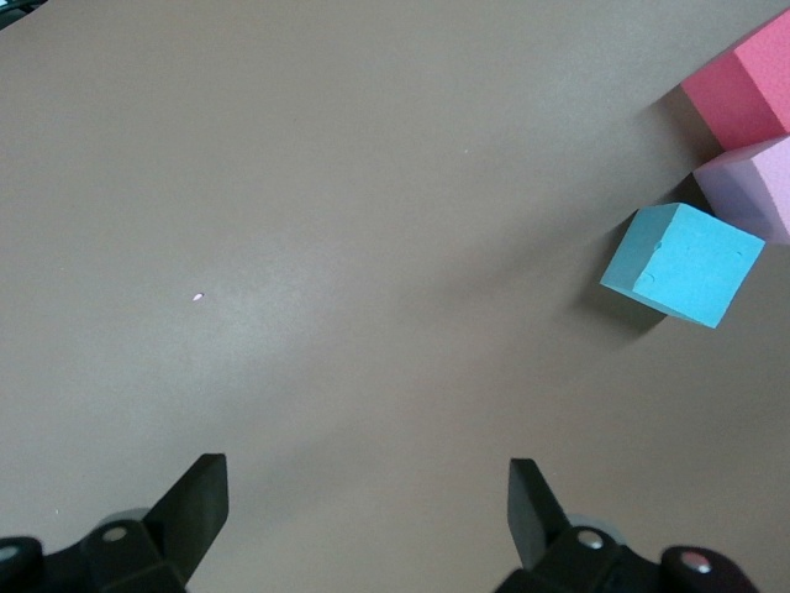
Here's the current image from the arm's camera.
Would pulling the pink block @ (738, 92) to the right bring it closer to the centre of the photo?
no
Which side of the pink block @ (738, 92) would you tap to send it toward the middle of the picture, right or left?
right
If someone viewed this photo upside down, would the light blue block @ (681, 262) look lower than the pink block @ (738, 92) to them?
no
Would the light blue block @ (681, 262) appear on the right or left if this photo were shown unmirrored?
right
